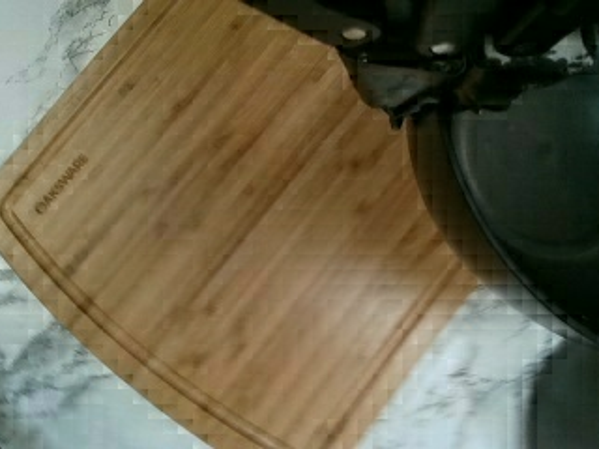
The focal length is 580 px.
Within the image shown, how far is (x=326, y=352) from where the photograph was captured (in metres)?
0.376

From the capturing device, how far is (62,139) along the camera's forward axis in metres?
0.398

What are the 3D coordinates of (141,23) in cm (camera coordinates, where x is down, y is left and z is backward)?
(-14.3, 11.2, -41.2)

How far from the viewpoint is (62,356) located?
40.0 centimetres

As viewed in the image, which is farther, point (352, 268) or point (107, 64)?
point (107, 64)

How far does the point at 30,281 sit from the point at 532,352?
1.099 ft

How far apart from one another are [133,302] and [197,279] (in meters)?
0.044

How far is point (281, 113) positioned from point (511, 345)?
21.9cm

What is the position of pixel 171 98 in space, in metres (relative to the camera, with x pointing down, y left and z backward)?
(-0.087, 0.088, -0.401)

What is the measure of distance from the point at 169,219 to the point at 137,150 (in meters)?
0.053

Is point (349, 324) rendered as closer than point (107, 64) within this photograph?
Yes

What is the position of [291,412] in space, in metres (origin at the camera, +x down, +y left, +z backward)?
(0.120, 0.005, -0.372)

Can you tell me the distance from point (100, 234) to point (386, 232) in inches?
7.52

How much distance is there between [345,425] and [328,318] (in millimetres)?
68

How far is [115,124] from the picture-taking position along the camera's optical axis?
0.399 metres

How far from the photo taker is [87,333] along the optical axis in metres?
0.382

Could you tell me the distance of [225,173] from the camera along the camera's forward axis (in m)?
0.392

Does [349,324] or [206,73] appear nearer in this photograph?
[349,324]

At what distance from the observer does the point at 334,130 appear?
39.2 centimetres

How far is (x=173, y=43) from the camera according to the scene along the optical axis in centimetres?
40.7

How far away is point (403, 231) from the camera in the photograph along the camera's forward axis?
1.254 ft
